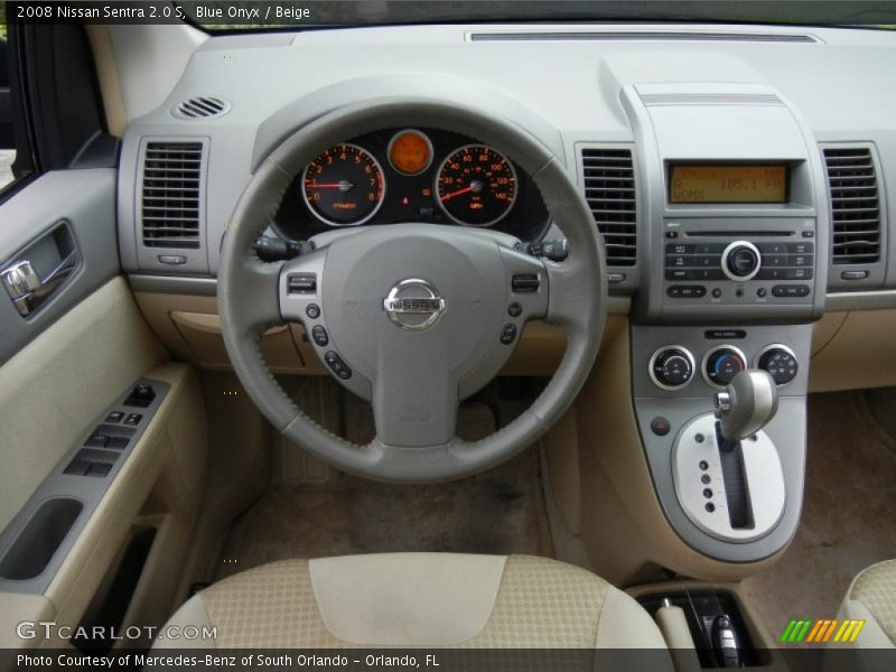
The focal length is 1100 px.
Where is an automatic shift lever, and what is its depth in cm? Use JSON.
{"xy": [746, 404], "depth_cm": 116.3}
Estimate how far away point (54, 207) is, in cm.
124.0
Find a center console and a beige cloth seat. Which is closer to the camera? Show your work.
Center console: at (726, 309), depth ≈ 126.7 cm
Beige cloth seat: at (417, 603), depth ≈ 112.3 cm
Comparison: 112.3 < 126.7
Closer: beige cloth seat
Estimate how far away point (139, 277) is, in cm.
134.6
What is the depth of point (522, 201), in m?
1.272
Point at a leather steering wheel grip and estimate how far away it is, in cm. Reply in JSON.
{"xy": [262, 288], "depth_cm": 111.3}
